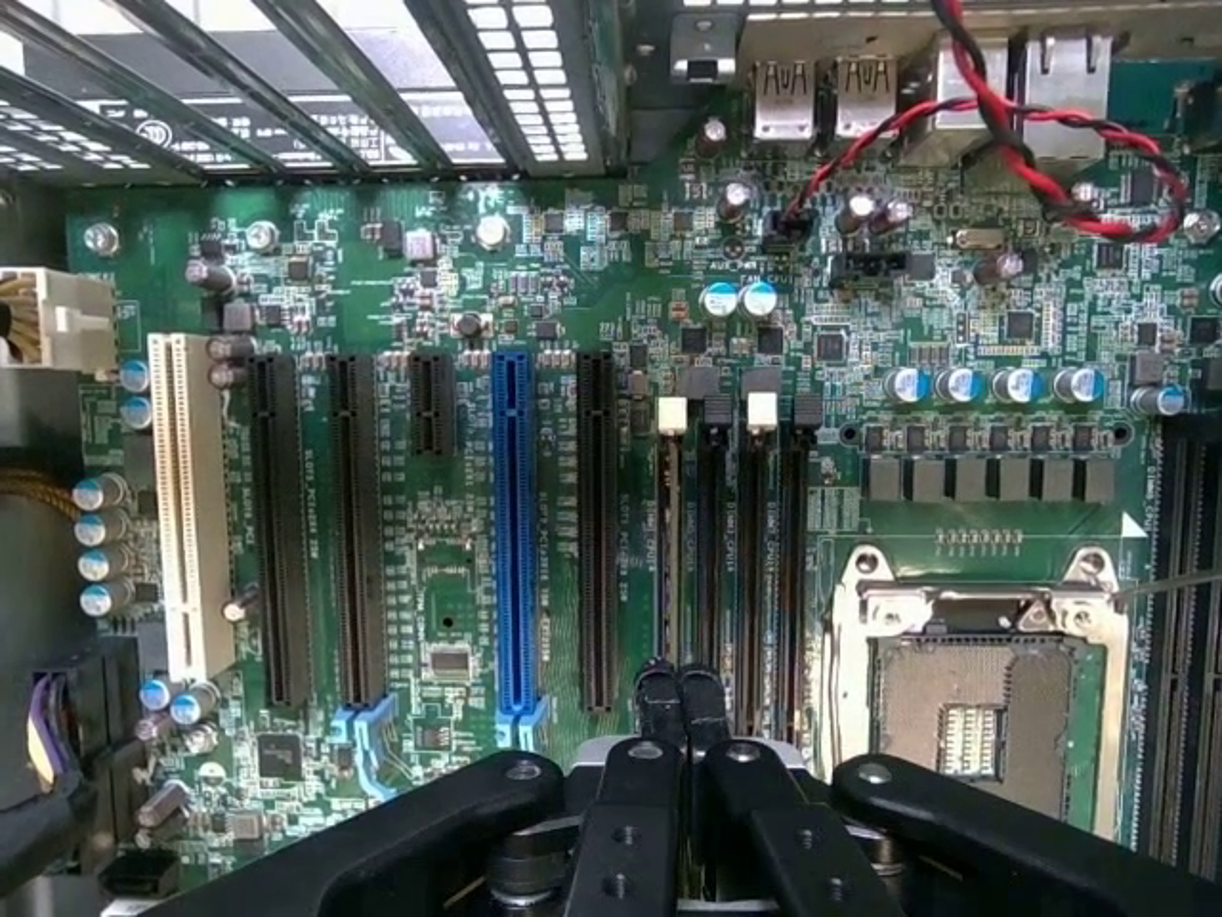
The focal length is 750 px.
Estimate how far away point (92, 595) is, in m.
0.190
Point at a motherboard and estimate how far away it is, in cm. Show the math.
Location: (447, 453)
Edge pixels: (97, 505), (1161, 460)
Size in pixels = √((1161 - 97)² + (505 - 460)²) = 1065 px
Actual size ≈ 26.9 cm
Distance = focal length × actual size / size in pixels = 750 × 26.9 / 1065 = 18.9 cm
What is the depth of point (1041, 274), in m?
0.182
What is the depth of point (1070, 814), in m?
0.194
